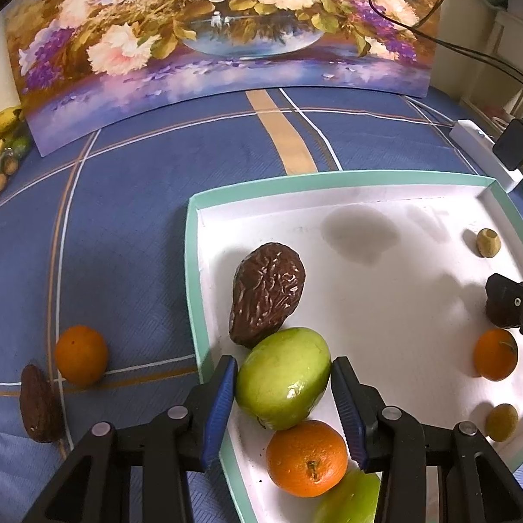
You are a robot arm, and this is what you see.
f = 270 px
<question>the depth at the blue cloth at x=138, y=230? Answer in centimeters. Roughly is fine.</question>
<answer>Approx. 17 cm</answer>
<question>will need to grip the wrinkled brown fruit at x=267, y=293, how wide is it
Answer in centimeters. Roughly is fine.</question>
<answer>Approx. 3 cm</answer>
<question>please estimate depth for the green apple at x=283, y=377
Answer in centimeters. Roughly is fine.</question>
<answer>Approx. 10 cm</answer>
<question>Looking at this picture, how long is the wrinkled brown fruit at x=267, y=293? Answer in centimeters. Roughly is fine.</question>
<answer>Approx. 6 cm</answer>
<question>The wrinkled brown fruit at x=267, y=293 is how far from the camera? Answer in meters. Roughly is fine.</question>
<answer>Approx. 0.13 m</answer>
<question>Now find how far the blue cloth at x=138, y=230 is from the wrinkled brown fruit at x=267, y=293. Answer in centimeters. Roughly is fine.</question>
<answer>Approx. 11 cm</answer>
